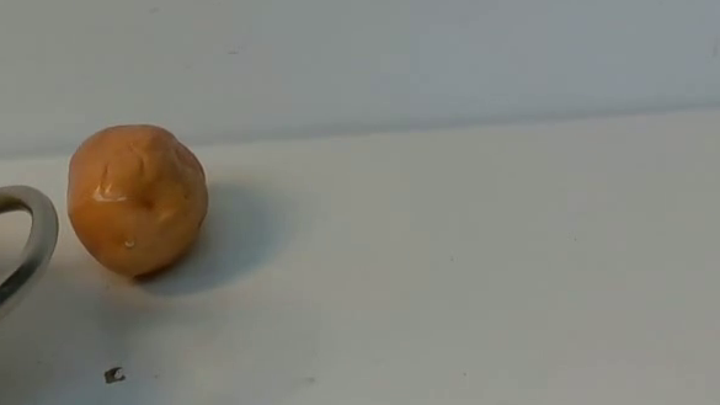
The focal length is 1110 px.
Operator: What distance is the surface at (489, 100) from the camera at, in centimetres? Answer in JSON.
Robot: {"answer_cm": 58.1}
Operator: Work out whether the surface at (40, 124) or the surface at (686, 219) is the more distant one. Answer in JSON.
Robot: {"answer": "surface at (40, 124)"}
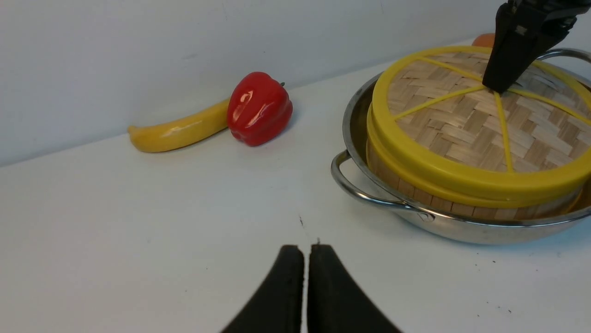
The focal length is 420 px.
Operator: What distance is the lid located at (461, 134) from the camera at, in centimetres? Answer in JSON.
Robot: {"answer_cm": 36.1}
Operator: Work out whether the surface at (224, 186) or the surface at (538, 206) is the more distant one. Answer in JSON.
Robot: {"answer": "surface at (224, 186)"}
